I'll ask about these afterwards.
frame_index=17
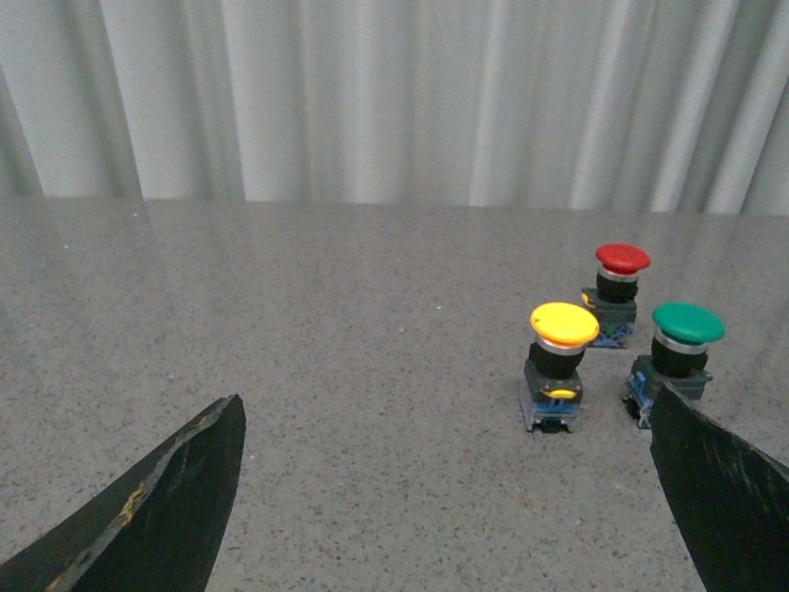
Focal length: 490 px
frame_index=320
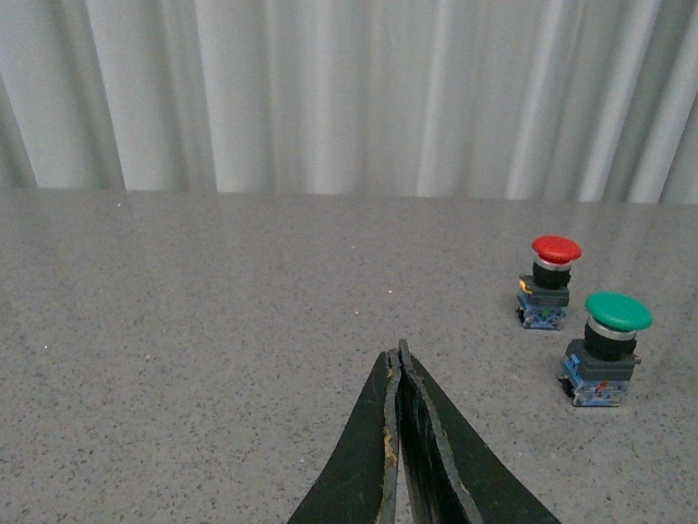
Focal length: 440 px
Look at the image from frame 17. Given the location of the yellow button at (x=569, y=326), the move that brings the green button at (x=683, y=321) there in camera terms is 6.7 cm left, 0.3 cm down and 0.2 cm back.
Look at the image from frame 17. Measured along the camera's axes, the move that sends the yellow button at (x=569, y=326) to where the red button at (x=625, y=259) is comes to 6.8 cm right, 4.4 cm up and 7.5 cm forward.
